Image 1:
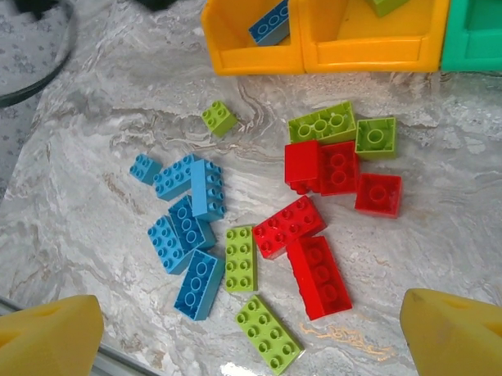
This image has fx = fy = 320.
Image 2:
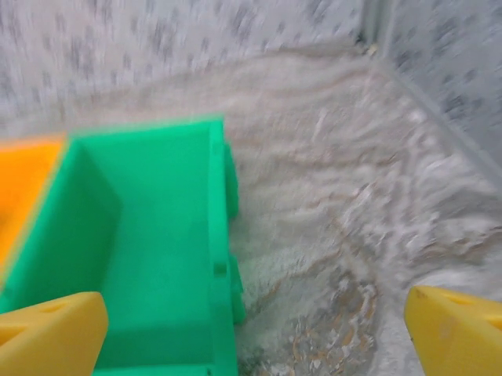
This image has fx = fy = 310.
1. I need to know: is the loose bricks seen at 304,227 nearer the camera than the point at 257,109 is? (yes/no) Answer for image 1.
yes
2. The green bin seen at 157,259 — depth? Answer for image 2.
~24.5 centimetres
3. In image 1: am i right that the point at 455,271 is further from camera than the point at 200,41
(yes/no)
no
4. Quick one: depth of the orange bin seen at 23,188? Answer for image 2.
~26.1 centimetres
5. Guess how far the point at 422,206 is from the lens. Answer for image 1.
~26.2 centimetres
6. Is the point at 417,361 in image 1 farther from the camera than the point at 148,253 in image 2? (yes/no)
no
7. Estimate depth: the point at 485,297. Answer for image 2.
~20.3 centimetres
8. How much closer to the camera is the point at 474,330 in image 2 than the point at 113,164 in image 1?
41.9 centimetres
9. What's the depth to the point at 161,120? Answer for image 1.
~46.1 centimetres
